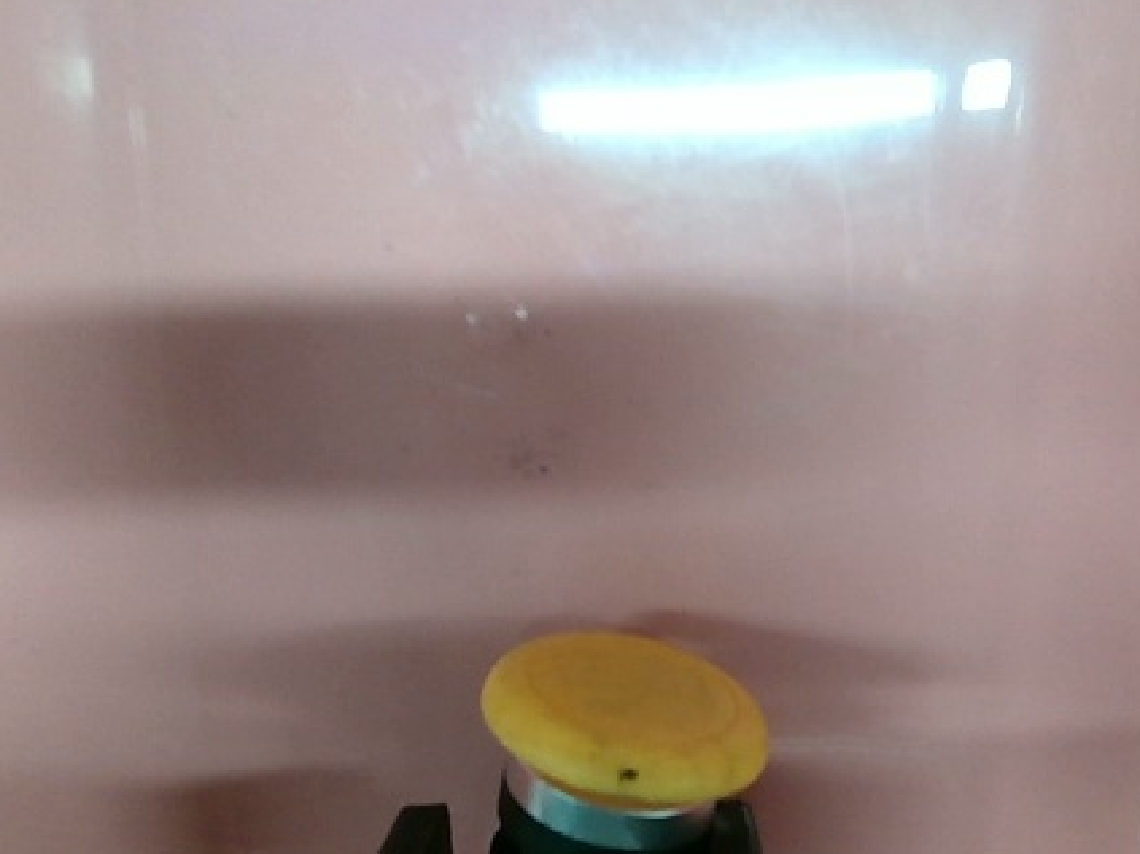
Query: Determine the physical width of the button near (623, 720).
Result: About 4.1 cm.
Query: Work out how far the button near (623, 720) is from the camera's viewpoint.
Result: About 14.0 cm.
